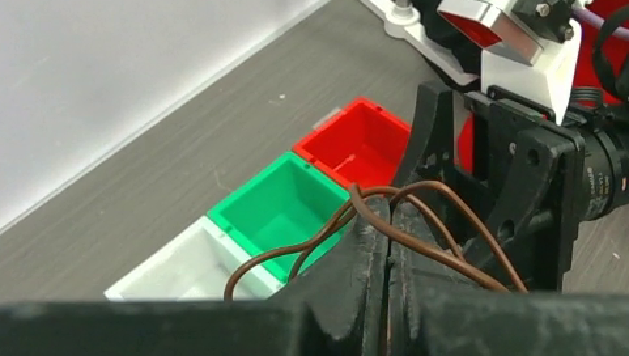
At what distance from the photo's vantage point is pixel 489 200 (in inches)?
11.03

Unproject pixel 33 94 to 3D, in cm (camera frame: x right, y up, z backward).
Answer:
(-32.5, 9.9, -70.7)

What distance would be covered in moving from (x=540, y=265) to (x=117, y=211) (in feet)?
1.984

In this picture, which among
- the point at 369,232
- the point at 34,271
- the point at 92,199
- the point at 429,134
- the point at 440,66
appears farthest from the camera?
the point at 440,66

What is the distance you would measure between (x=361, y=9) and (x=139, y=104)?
395 millimetres

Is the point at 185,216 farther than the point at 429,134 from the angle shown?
Yes

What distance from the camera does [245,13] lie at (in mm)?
889

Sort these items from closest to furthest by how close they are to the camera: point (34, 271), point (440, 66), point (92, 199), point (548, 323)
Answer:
point (548, 323), point (34, 271), point (92, 199), point (440, 66)

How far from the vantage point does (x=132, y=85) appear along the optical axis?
804 mm

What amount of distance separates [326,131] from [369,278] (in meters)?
0.600

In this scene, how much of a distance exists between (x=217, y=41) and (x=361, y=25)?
9.24 inches

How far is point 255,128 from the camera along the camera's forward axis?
0.808m

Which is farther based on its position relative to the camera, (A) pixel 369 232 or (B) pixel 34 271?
(B) pixel 34 271

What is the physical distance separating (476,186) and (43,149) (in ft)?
2.044

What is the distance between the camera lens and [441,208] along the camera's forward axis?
30.1 centimetres

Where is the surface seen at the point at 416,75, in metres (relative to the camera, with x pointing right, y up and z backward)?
(0.156, 0.156, -0.838)

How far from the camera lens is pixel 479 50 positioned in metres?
0.681

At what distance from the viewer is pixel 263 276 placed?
571 mm

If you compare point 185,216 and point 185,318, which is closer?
point 185,318

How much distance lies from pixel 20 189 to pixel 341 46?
485 mm

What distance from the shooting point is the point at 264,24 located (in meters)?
0.931

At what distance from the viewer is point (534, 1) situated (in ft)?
0.734

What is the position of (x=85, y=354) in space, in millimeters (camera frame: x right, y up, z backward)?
(-13, -10, -36)
